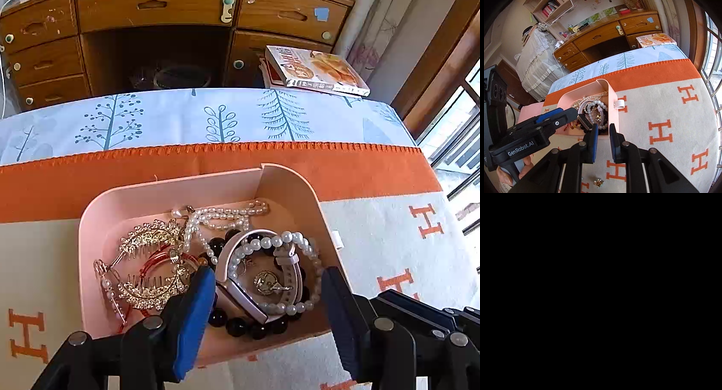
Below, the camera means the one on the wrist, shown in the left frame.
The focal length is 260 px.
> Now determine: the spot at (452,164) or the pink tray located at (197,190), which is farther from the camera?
The spot at (452,164) is the more distant one.
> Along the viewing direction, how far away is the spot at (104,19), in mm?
The depth is 593 mm.
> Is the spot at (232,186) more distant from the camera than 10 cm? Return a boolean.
true
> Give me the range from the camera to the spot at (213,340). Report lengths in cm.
Somewhere near 17.2 cm.
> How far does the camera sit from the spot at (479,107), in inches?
Around 17.4 in.
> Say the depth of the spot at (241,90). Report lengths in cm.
33.4 cm from the camera.
